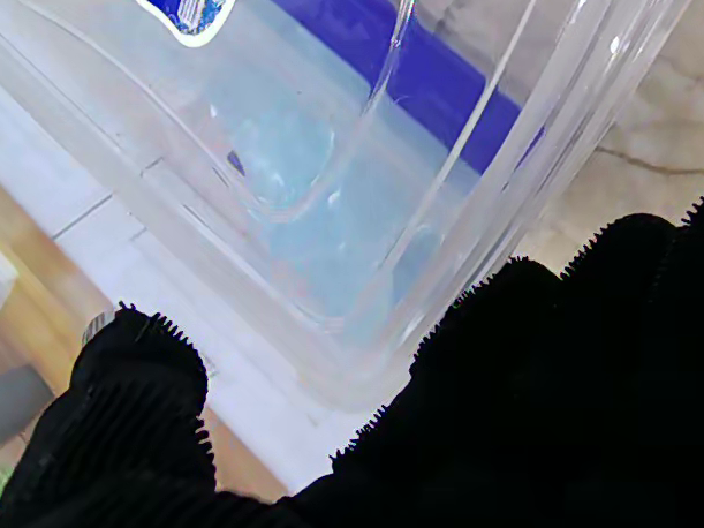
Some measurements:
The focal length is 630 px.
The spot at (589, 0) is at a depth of 0.200 m.
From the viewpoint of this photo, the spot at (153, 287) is 0.585 m away.
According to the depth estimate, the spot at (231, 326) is 0.567 m from the camera.
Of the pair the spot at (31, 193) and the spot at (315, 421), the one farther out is the spot at (31, 193).
